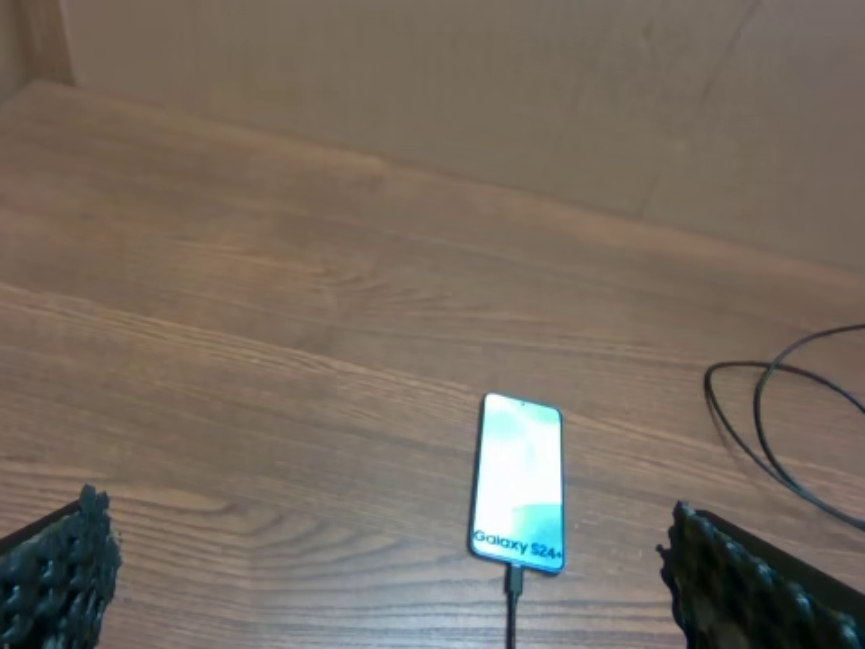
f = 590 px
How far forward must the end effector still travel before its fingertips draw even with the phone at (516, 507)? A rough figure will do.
29 cm
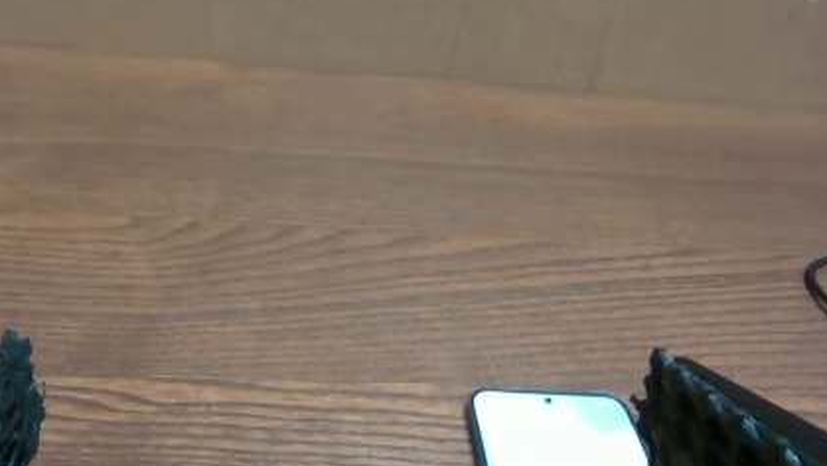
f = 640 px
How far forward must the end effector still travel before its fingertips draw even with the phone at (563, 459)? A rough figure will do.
12 cm
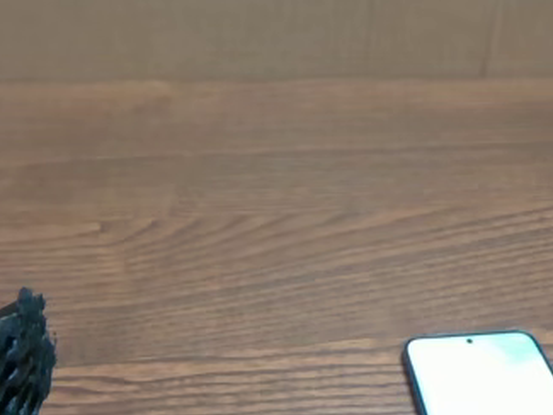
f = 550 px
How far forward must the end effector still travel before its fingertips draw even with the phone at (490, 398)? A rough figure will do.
12 cm
